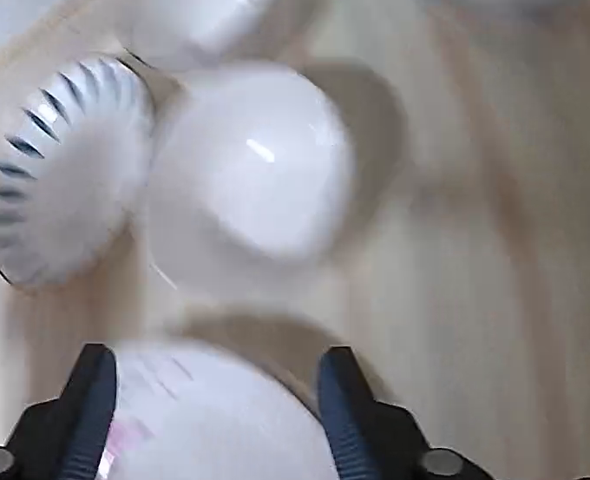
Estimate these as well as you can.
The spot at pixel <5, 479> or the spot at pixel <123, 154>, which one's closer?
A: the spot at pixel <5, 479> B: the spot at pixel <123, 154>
A
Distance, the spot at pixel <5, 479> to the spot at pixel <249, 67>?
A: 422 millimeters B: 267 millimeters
B
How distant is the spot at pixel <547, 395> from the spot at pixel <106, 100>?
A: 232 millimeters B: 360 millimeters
B
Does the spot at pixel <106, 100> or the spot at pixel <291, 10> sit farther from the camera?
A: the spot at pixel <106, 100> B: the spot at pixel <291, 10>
A
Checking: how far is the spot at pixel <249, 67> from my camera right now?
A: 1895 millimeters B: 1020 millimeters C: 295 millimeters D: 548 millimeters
C
